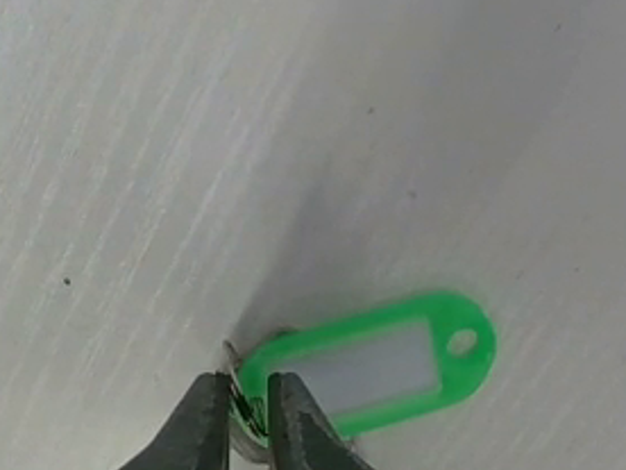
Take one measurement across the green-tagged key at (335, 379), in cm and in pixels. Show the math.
Actual size ≈ 4.7 cm
Opposite edges: (247, 405), (496, 334)
Size in pixels = √((496 - 247)² + (405 - 334)²) = 259 px
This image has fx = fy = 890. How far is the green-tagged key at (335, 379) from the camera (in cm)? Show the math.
Distance from the camera = focal length · actual size / size in pixels = 890 · 4.7 / 259 = 16.2 cm
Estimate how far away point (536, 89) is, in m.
0.148
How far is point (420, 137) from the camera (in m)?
0.149
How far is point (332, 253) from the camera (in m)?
0.154
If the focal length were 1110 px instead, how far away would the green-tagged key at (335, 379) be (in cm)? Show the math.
Distance from the camera = focal length · actual size / size in pixels = 1110 · 4.7 / 259 = 20.1 cm
